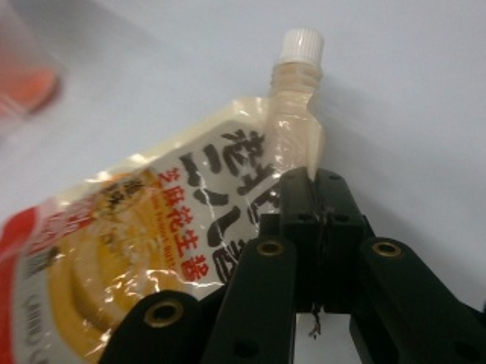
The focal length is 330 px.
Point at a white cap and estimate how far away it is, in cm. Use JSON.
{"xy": [301, 49], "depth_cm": 12.8}
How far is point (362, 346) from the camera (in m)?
0.074
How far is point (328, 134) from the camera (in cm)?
15.3
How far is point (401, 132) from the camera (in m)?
0.150
